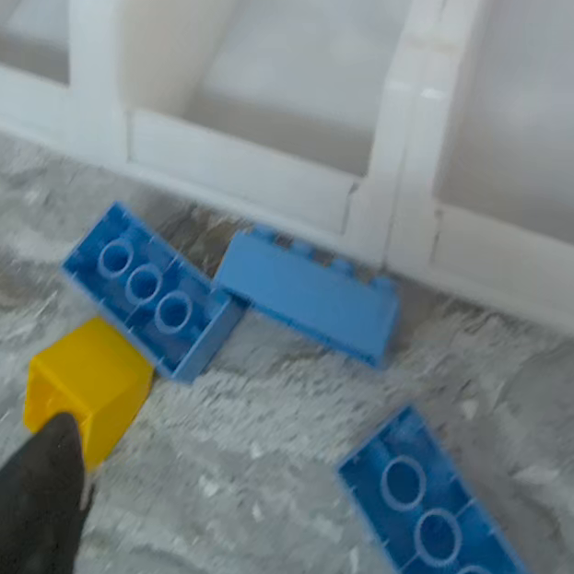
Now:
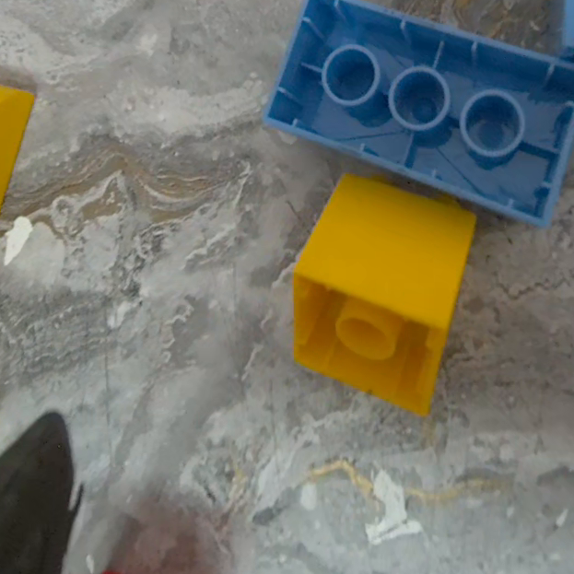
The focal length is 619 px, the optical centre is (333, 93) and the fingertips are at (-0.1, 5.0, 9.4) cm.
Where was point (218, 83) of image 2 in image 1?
[60, 235]
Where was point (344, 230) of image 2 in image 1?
[72, 350]
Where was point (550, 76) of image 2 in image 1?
[209, 296]
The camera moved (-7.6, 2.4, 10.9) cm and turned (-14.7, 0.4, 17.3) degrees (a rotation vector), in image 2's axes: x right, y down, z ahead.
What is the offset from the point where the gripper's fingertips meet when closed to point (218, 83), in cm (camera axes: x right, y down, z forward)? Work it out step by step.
Same point in image 1: (60, 235)
Lens distortion: small
Corrected for the turn = (60, 235) rotated by (14.7, -0.4, -17.3) degrees = (95, 148)
Shift in x = 95 − 218 = -123 px
Pixels from centre = 95 − 333 = -238 px
Depth = (focal length × move right − pixels from centre × move ahead) ÷ shift = (619 × (-7.6) − (-238) × 10.9) ÷ (-123) = (-4704.4 − (-2594.2)) ÷ (-123) = -2110.2 ÷ (-123) = 17.2 cm
Right of the camera = (x − centre x) × depth ÷ focal length = (218 − 333) × 17.2 ÷ 619 = -3.2 cm
Down from the camera = (y − centre y) × depth ÷ focal length = (83 − 93) × 17.2 ÷ 619 = -0.3 cm
From the fingertips = (right, down, depth) − fingertips = (-3.2, -0.3, 17.2) − (-0.1, 5.0, 9.4) = (-3.1, -5.3, 7.8) cm
Between the fingers? no
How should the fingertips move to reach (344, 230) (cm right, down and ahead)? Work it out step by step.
Same point in image 1: (72, 350)
Lens distortion: small
Corrected for the turn = (72, 350) rotated by (14.7, -0.4, -17.3) degrees = (147, 241)
Shift in x = 147 − 344 = -197 px
Pixels from centre = 147 − 333 = -186 px
Depth = (focal length × move right − pixels from centre × move ahead) ÷ shift = (619 × (-7.6) − (-186) × 10.9) ÷ (-197) = (-4704.4 − (-2027.4)) ÷ (-197) = -2677 ÷ (-197) = 13.6 cm
Right of the camera ≈ 0.3 cm
Down from the camera ≈ 2.8 cm
From the fingertips = (right, down, depth) − fingertips = (0.3, 2.8, 13.6) − (-0.1, 5.0, 9.4) = (0.4, -2.2, 4.2) cm
Between the fingers? no
